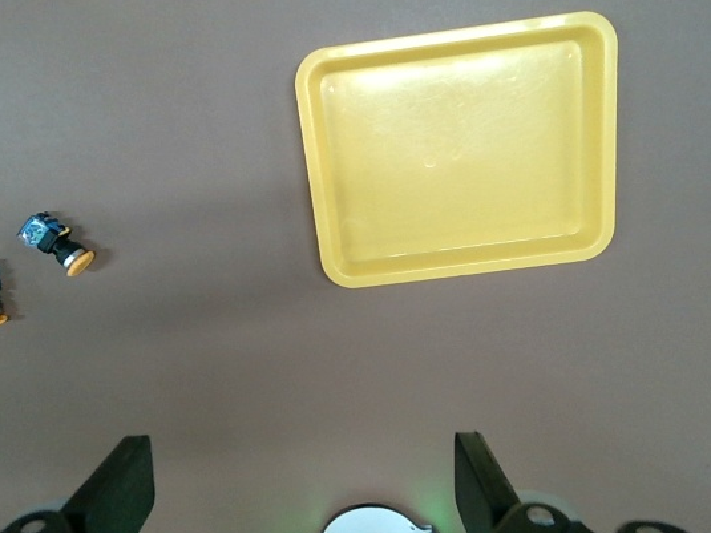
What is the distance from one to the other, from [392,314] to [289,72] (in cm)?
30.6

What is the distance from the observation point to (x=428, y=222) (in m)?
0.604

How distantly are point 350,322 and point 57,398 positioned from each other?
15.80 inches

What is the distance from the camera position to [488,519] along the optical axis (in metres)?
0.118

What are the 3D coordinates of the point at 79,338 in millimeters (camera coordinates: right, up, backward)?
(-351, -91, -640)

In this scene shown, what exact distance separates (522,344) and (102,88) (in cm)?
57.9

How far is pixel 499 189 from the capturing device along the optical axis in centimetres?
59.3

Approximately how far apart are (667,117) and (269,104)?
0.440 m

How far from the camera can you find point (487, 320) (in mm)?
642

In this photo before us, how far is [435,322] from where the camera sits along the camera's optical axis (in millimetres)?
641

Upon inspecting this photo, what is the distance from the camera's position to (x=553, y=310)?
2.097ft

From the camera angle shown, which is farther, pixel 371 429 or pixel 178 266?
pixel 371 429

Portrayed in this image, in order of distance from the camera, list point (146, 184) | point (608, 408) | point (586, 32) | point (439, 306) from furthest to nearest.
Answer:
point (608, 408)
point (439, 306)
point (146, 184)
point (586, 32)

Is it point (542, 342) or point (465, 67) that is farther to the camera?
point (542, 342)

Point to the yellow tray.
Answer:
[461,149]

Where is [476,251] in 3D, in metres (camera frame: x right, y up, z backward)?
(0.141, 0.017, -0.607)

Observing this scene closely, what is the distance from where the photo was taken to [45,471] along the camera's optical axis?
0.698 m

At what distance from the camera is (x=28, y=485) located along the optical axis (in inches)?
27.75
